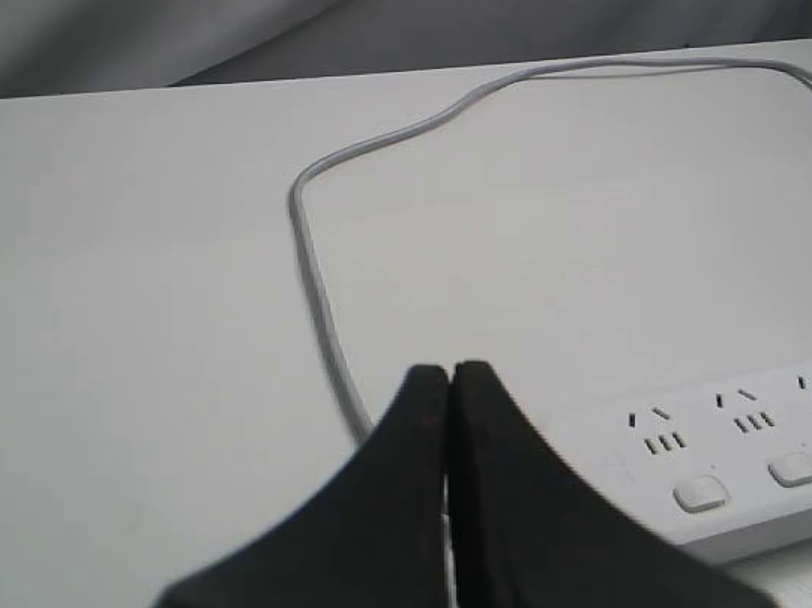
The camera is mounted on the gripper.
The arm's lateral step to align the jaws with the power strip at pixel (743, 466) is 11.3 centimetres right.
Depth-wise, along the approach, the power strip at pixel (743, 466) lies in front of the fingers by 13.9 centimetres.
